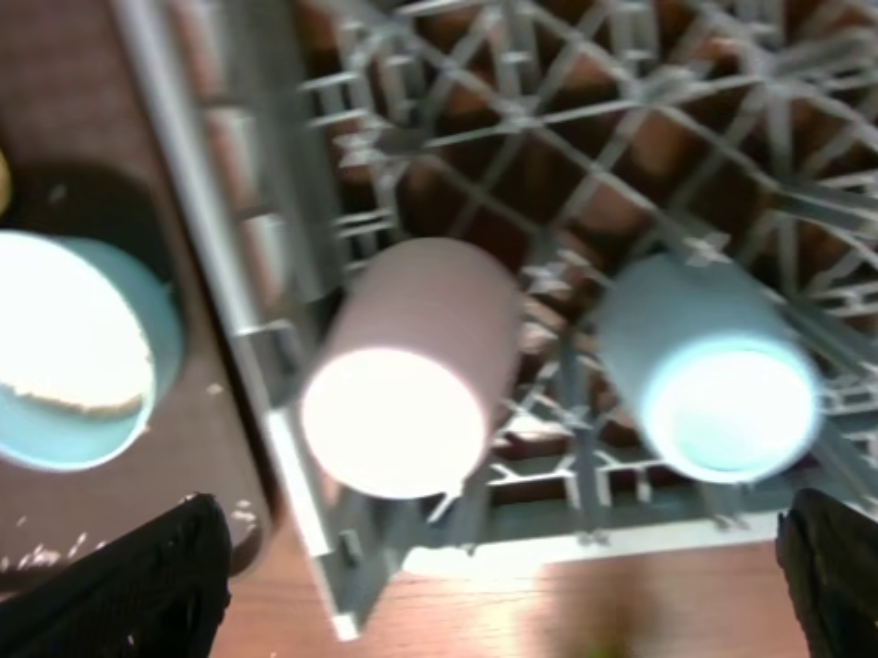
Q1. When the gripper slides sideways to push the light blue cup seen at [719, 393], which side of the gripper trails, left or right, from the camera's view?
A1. left

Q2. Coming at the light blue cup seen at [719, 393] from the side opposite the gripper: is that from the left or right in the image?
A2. right

